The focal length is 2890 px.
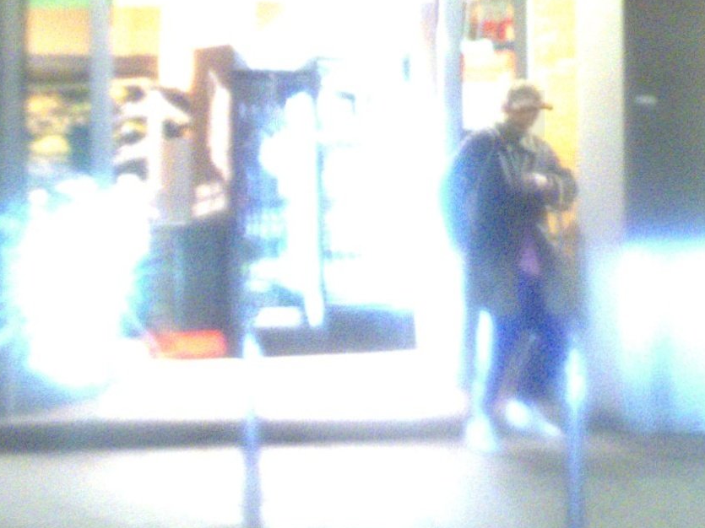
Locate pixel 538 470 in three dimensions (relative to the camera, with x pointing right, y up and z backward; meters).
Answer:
(0.90, -0.99, -14.01)

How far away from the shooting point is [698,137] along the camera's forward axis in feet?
47.8

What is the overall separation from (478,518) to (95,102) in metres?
4.71

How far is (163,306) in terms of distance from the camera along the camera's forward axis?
51.3 ft

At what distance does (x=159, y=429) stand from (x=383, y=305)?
13.9ft

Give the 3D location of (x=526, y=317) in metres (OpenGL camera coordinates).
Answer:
(0.84, -0.26, -13.93)

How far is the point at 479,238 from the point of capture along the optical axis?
13.9 metres

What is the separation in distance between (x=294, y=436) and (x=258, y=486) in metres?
2.70

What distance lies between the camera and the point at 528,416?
14180mm

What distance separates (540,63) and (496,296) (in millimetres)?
2208

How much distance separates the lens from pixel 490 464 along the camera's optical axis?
1398 cm

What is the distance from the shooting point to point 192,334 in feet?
58.9

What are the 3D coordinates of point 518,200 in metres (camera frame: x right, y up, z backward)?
(0.80, 0.30, -13.92)

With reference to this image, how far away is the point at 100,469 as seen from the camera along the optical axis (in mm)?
13736

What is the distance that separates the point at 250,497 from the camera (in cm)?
1264

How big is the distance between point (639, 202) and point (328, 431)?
76.3 inches

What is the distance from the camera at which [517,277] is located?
545 inches
